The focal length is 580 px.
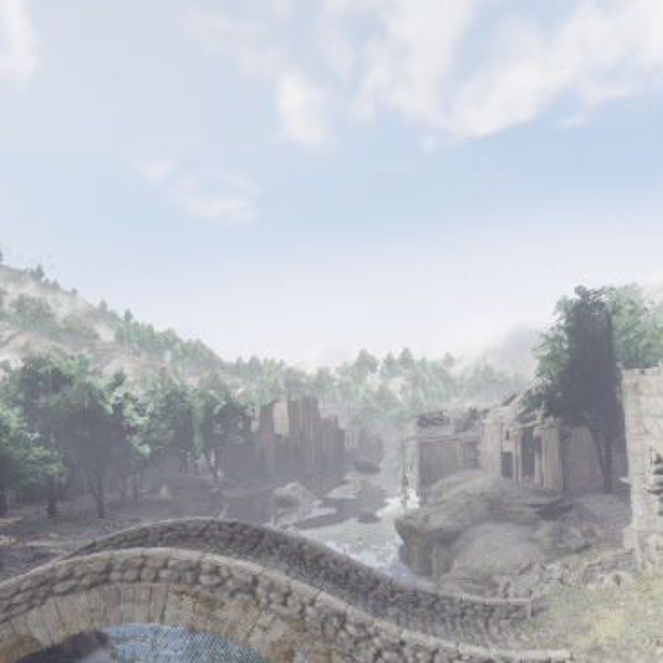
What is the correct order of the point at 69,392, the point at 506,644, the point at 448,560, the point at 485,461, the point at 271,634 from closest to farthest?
the point at 271,634
the point at 506,644
the point at 448,560
the point at 69,392
the point at 485,461

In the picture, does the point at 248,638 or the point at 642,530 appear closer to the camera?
the point at 248,638

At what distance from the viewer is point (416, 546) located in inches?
1145

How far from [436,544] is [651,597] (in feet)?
48.2

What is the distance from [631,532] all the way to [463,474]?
28075 mm

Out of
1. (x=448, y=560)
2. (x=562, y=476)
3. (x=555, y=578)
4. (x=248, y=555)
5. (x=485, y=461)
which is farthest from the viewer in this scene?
(x=485, y=461)

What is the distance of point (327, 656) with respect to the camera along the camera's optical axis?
43.6 feet

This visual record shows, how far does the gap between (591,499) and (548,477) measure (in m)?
15.6

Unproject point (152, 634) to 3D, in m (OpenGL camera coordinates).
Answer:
(-6.56, -11.51, -22.07)

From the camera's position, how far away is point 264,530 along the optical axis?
17503 mm

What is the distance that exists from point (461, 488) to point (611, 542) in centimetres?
2152

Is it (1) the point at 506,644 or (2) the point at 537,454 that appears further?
(2) the point at 537,454

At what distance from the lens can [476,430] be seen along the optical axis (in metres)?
74.5

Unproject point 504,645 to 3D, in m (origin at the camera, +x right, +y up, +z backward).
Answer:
(4.79, -8.67, -14.93)

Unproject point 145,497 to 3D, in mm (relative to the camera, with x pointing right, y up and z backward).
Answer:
(-17202, -16089, -56535)

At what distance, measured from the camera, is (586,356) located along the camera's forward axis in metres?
33.7

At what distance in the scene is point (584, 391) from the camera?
33.5 metres

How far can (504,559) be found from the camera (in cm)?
2184

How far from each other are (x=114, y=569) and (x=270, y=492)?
6133 centimetres

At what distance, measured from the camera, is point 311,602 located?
13.5m

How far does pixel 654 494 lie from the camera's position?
16884 mm

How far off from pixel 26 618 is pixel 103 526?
30802 mm

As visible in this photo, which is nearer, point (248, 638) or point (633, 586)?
point (248, 638)
